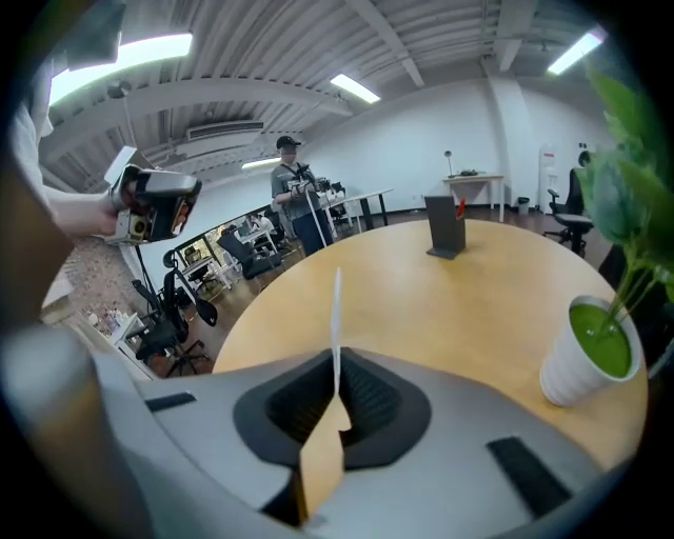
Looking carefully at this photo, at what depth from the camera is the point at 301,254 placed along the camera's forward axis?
3440 mm

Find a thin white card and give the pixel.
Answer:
(336, 315)

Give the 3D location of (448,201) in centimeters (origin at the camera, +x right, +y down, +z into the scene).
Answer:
(26.1, -15.5, 31.1)

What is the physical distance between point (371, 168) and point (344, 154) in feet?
2.726

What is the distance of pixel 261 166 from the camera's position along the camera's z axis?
13.909 ft

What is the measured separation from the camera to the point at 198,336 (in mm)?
1777

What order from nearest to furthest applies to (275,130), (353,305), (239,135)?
(353,305) → (239,135) → (275,130)

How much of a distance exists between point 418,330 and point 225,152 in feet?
14.505

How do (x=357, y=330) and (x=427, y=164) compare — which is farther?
(x=427, y=164)

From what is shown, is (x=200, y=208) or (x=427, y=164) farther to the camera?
(x=200, y=208)

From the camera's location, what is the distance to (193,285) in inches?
141.66

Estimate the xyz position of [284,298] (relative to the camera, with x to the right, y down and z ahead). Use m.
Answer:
(-0.157, 0.094, 0.472)

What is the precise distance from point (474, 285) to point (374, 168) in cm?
406.8

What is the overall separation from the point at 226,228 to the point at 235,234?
871 millimetres

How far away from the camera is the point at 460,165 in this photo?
2384 mm

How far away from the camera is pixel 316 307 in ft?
1.252

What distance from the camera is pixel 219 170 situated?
3.572m

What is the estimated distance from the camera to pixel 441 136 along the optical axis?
227.0 cm
